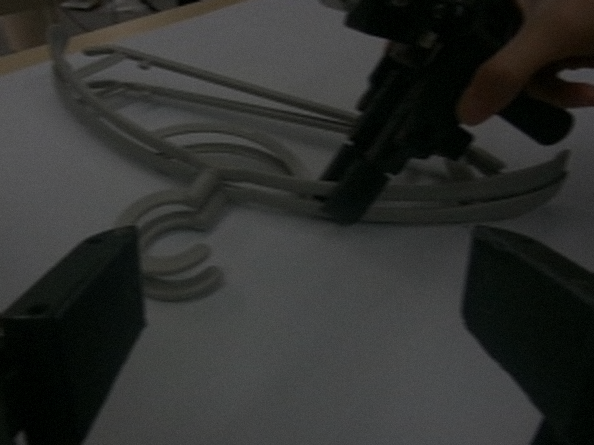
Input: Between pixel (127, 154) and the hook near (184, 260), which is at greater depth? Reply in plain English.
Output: Pixel (127, 154) is the farther one.
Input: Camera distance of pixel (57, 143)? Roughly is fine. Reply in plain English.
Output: Around 0.32 m.
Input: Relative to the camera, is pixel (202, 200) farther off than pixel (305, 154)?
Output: no
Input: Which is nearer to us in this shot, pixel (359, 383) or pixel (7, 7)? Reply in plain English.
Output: Pixel (359, 383) is in front.
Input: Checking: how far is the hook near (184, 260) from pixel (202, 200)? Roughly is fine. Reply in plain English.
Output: Roughly 0.05 m in a straight line.
